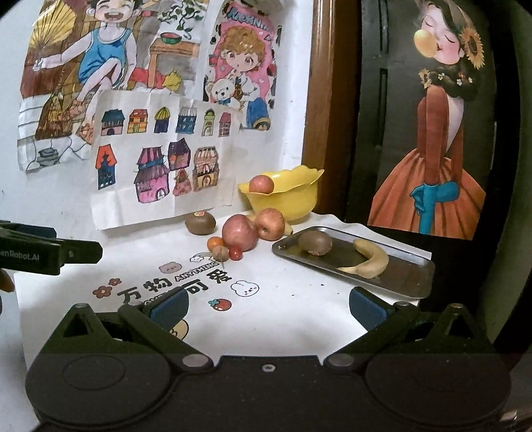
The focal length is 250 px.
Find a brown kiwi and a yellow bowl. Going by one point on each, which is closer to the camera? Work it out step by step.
Brown kiwi: pixel (315, 242), depth ≈ 46.3 cm
Yellow bowl: pixel (294, 195), depth ≈ 55.7 cm
Compare the depths: 46.3 < 55.7
Closer: brown kiwi
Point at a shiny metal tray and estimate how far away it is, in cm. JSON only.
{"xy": [409, 273], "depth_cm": 41.2}
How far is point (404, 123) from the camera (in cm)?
78.8
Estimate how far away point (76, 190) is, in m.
0.34
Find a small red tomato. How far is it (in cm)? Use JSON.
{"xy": [235, 252], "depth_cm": 43.5}
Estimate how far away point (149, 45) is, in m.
0.34
